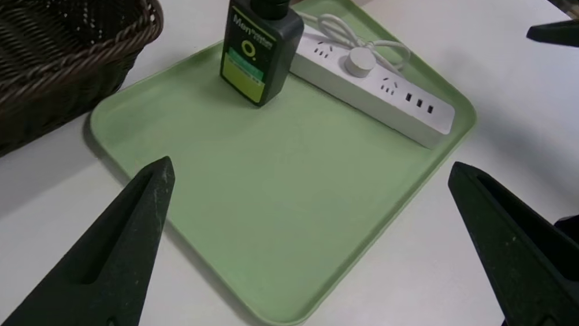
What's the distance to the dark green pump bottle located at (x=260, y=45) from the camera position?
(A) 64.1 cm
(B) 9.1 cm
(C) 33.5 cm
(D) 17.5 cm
C

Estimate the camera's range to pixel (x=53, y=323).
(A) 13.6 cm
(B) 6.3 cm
B

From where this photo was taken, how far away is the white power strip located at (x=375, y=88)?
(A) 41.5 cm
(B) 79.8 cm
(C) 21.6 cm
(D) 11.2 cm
A

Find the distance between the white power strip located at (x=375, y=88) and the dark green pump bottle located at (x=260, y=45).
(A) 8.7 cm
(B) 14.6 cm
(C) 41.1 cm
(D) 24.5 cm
B

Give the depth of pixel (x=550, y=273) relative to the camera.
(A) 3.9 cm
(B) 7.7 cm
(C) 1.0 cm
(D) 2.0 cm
B

